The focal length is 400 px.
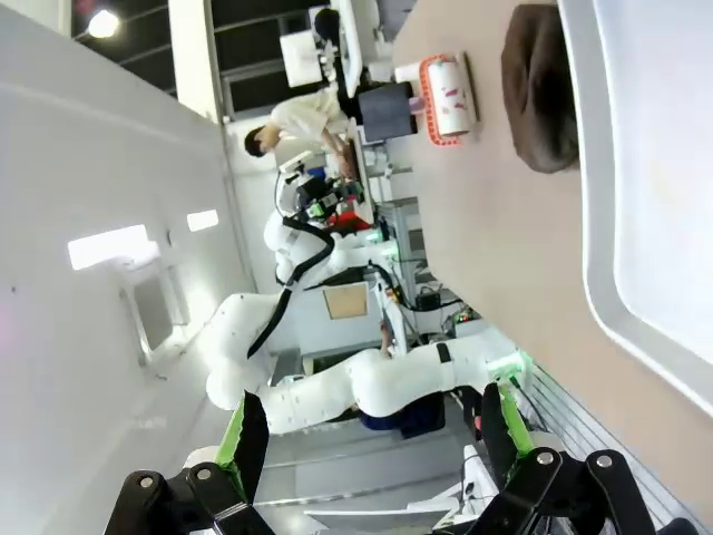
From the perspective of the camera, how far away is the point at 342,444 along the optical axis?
4123 millimetres

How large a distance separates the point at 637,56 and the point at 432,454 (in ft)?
12.993

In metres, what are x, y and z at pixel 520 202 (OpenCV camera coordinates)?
(0.205, -0.093, 0.476)

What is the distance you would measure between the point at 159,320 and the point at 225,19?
5.466 meters

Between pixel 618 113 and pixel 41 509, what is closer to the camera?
pixel 618 113

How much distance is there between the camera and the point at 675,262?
0.742 feet

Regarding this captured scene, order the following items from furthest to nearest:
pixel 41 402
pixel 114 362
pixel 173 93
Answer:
pixel 173 93, pixel 114 362, pixel 41 402

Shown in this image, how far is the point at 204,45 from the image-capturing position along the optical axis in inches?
218.41

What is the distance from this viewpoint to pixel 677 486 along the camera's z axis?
0.735 feet

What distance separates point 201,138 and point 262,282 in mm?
2517

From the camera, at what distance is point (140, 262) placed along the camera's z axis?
295.0 cm

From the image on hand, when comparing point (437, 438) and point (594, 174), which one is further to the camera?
point (437, 438)

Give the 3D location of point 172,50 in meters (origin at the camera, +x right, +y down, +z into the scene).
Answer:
(-2.990, -3.653, 5.393)

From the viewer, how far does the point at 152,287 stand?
3.061 m

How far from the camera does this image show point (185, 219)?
160.92 inches

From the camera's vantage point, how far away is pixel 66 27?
13.214 feet

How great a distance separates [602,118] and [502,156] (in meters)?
0.234

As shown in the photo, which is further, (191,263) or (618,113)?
(191,263)

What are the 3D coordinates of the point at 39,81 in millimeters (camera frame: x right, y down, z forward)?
(-1929, -1182, 1706)

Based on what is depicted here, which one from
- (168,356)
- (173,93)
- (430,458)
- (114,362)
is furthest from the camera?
(173,93)

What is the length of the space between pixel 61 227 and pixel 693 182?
2.666 metres

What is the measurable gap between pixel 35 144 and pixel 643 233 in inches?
103.56

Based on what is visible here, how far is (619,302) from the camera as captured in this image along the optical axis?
294 mm
